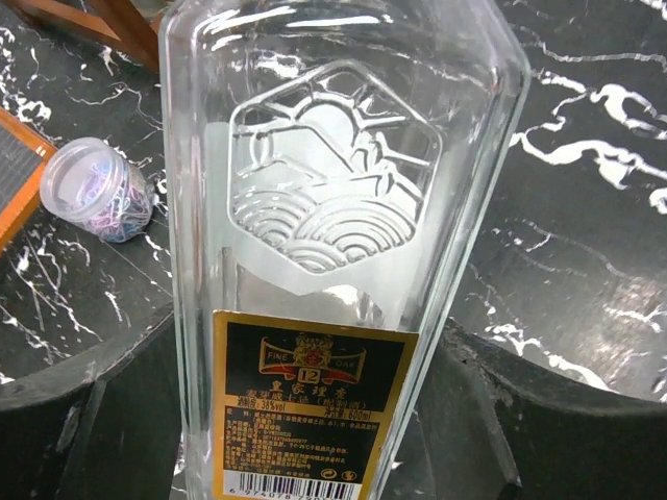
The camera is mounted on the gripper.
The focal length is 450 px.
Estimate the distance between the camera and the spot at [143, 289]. 31.6 centimeters.
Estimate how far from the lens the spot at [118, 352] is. 9.3 centimeters.
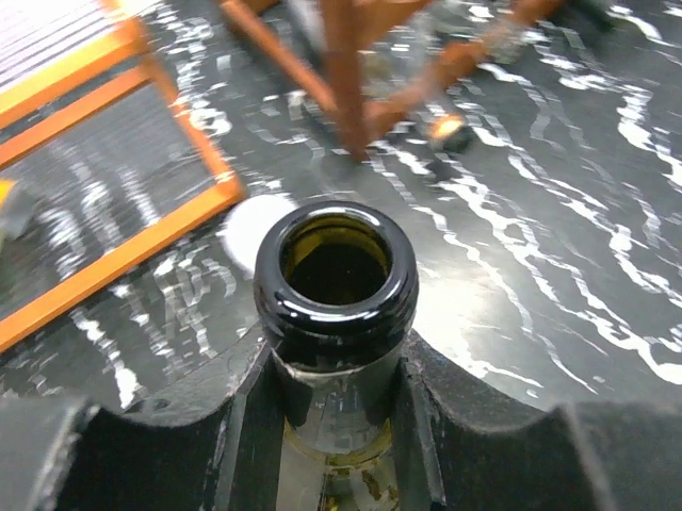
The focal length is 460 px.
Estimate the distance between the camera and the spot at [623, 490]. 3.0 centimeters.
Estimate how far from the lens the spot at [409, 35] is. 38.1 centimeters.
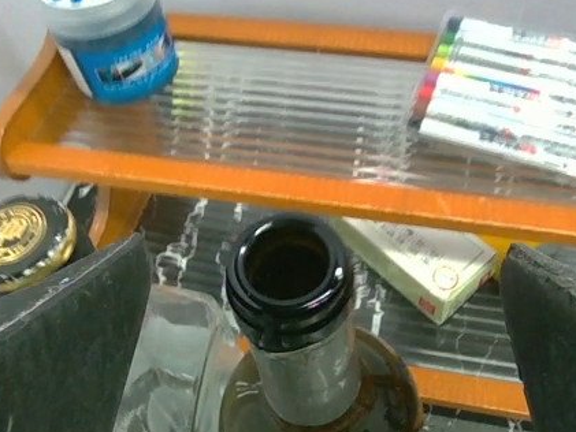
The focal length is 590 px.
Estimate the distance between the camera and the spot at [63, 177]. 33.4 centimeters.
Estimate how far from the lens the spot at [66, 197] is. 52.9 centimeters.
